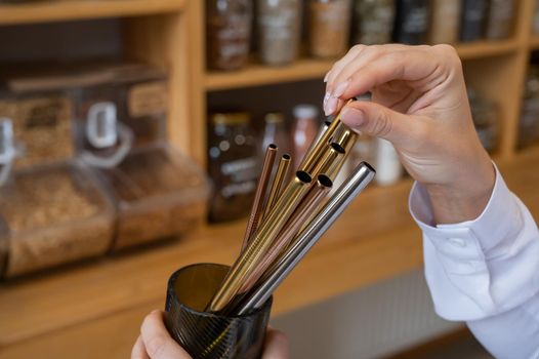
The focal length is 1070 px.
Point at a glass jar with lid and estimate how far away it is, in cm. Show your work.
Pixel: (232, 165)
Edge pixels: (231, 220), (233, 112)
Span in the image = sqrt((233 - 231)^2 + (220 - 112)^2) = 108 px
Real span: about 19.2 cm
Depth = focal length * real span / span in the image = 1070 * 19.2 / 108 = 190.2 cm
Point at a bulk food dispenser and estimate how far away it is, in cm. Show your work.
Pixel: (139, 159)
Edge pixels: (109, 85), (170, 235)
Span in the image = sqrt((170 - 109)^2 + (235 - 85)^2) = 162 px
Real span: about 27.1 cm
Depth = focal length * real span / span in the image = 1070 * 27.1 / 162 = 179.0 cm
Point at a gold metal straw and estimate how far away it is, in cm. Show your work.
Pixel: (260, 241)
Edge pixels: (212, 311), (307, 173)
Span in the image = sqrt((307 - 212)^2 + (311 - 173)^2) = 168 px
Real span: about 12.8 cm
Depth = focal length * real span / span in the image = 1070 * 12.8 / 168 = 81.5 cm
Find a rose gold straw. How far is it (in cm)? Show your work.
Pixel: (290, 229)
Edge pixels: (242, 292), (328, 177)
Span in the image = sqrt((328 - 242)^2 + (292 - 177)^2) = 144 px
Real span: about 10.8 cm
Depth = focal length * real span / span in the image = 1070 * 10.8 / 144 = 80.2 cm
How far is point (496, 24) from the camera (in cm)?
221.9
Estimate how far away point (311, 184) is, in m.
0.797
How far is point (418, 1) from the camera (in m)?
2.057
